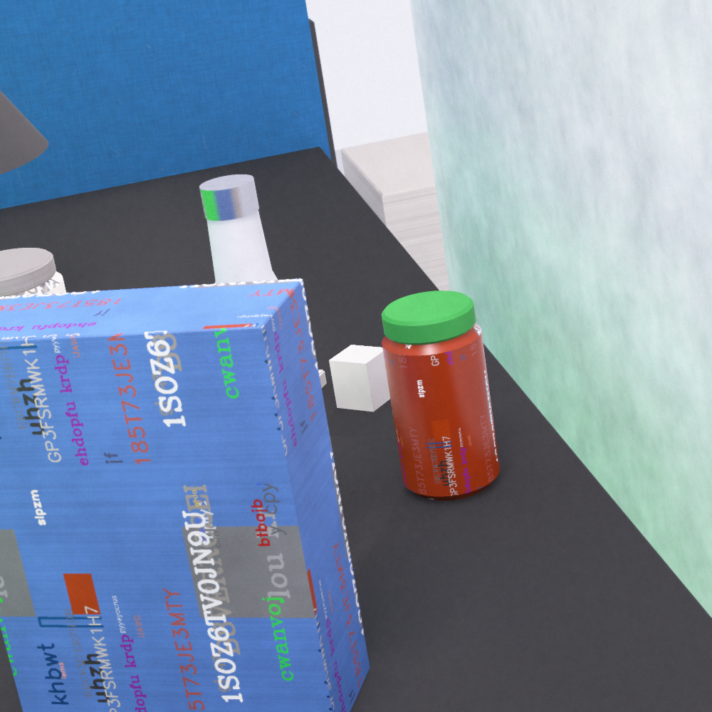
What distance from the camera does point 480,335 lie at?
97.5 centimetres

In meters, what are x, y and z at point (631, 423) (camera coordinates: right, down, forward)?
(0.235, 0.057, 1.377)

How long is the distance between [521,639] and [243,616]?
159mm

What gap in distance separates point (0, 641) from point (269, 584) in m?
0.239

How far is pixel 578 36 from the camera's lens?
50.98 inches

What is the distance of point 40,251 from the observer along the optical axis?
1.233 metres

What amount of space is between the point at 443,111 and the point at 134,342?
3.876 ft

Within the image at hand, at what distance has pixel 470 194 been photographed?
1.803m

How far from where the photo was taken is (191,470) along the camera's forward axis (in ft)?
2.418

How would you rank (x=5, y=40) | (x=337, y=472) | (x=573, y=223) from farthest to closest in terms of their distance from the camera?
(x=5, y=40) → (x=573, y=223) → (x=337, y=472)

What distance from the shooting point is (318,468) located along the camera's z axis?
2.509 ft

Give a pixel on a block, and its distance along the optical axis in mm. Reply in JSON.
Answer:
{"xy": [359, 378], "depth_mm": 1140}

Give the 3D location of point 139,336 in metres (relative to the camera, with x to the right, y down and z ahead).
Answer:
(-0.096, -0.009, 0.717)

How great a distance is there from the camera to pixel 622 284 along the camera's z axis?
1.318 m

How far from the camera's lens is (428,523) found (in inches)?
38.25

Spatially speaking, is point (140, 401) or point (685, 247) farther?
point (685, 247)

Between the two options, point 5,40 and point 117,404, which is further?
point 5,40

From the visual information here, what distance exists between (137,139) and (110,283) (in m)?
0.391
